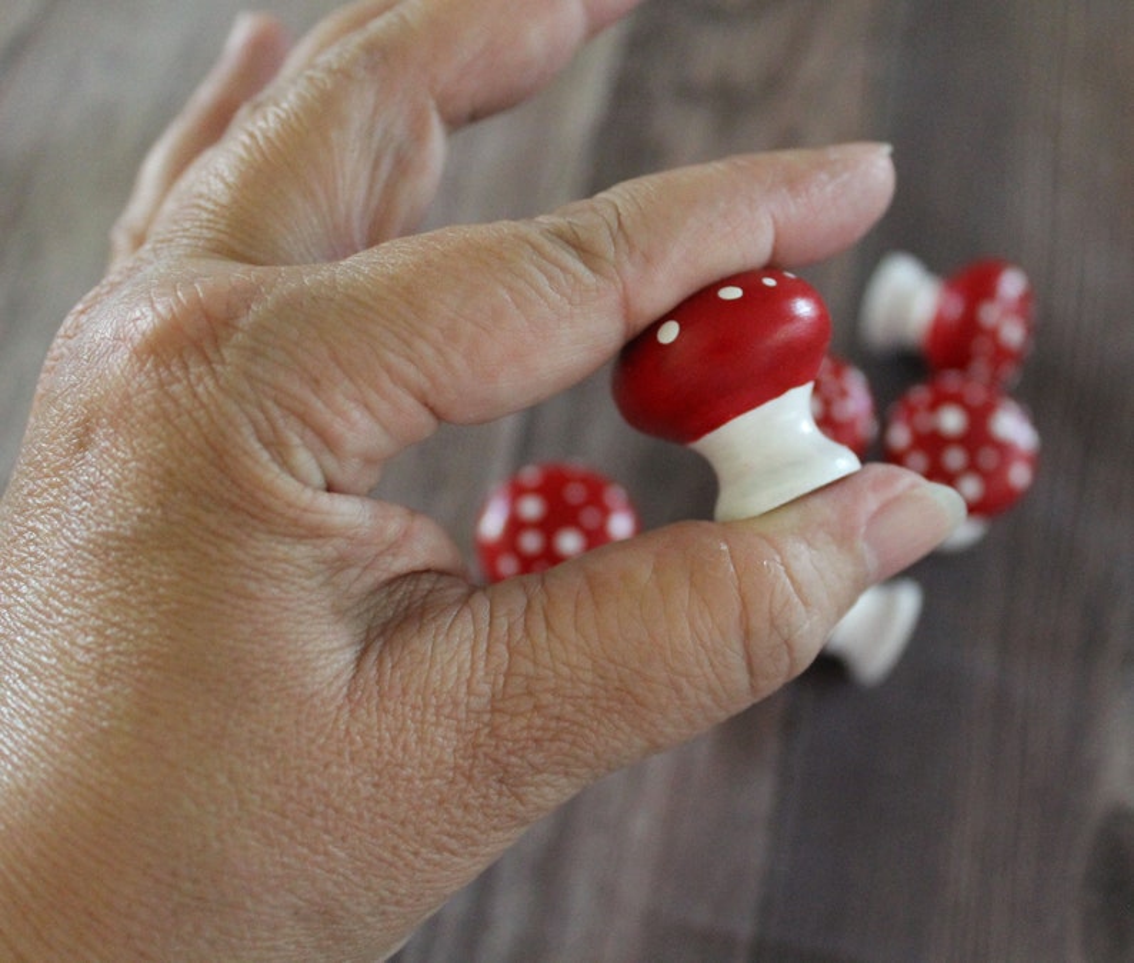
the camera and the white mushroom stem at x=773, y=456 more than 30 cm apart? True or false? False
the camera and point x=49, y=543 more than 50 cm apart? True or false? False
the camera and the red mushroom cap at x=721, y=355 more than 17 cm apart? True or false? True
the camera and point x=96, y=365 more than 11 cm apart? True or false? True
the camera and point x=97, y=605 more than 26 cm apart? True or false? False
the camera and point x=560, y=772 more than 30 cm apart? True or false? False
